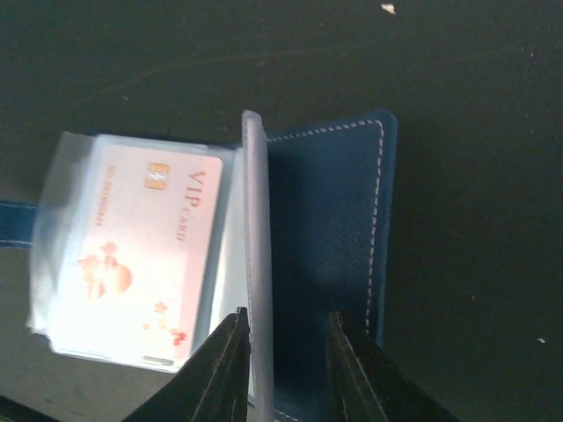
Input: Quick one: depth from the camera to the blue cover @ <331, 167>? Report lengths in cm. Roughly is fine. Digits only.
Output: 11
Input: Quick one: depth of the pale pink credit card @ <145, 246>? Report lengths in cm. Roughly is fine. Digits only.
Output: 14
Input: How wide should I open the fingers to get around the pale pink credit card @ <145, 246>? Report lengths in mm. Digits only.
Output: 55
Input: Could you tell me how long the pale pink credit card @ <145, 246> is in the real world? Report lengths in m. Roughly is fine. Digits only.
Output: 0.08
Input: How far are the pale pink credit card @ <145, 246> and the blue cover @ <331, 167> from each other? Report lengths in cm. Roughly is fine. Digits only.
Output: 8
